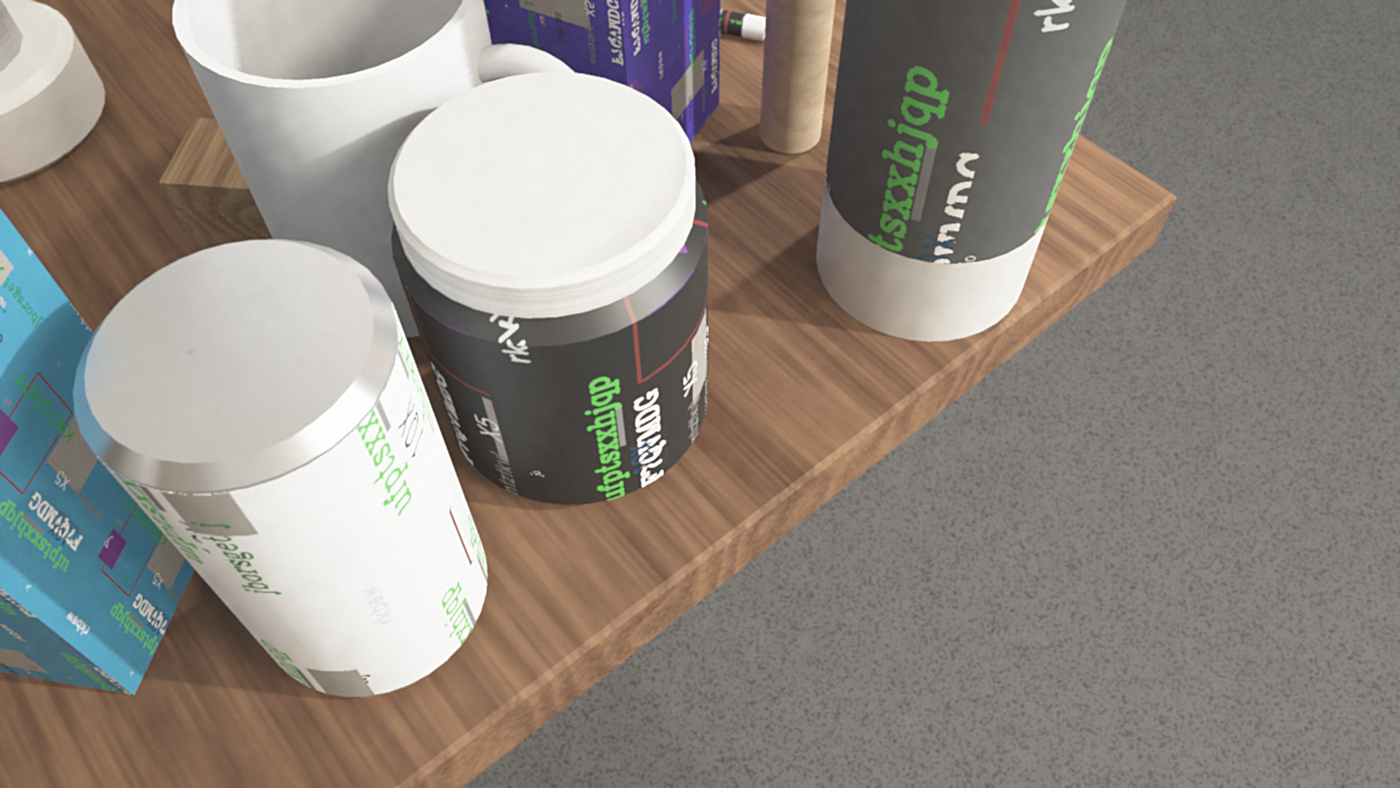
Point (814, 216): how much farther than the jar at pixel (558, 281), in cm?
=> 15.6 centimetres
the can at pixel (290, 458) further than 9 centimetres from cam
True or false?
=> true
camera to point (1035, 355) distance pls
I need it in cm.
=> 114.0 centimetres
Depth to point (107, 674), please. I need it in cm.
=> 29.2 centimetres
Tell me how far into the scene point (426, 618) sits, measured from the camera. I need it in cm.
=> 28.3 centimetres
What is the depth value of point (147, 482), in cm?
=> 20.9 centimetres
